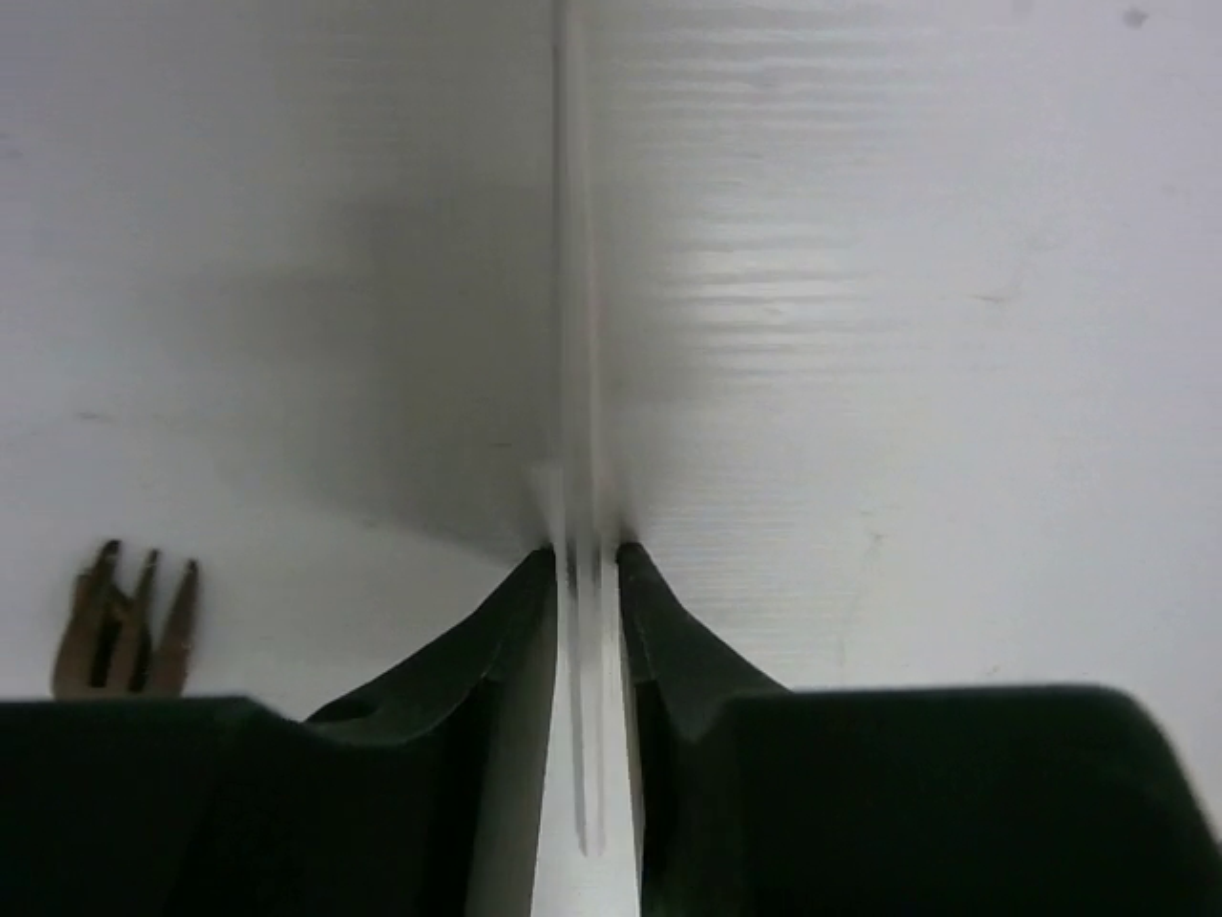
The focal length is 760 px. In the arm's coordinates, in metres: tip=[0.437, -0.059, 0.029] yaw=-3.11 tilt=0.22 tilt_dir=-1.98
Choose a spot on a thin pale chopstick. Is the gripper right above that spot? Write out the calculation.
Thin pale chopstick: at (579, 287)
Spot straight below the gripper: (588, 556)
Gap right in the picture ≈ 0.001 m
Gap up in the picture ≈ 0.059 m
Picture right, in the arm's axes = (cos(yaw), sin(yaw)) = (cos(-3.11), sin(-3.11)) = (-1.000, -0.032)
Picture up, in the arm's axes = (-sin(yaw), cos(yaw)) = (0.032, -1.000)
Move = gap right * picture right + gap up * picture up = 0.001 * (-1.000, -0.032) + 0.059 * (0.032, -1.000) = (0.001, -0.059) m
Goal = tip + move = (0.437, -0.059) + (0.001, -0.059) = (0.438, -0.118) m
Length of the move = sqrt(0.001^2 + (-0.059)^2) = 0.059 m
Lined up (within 0.02 m)? 0.059 >= 0.02, so no
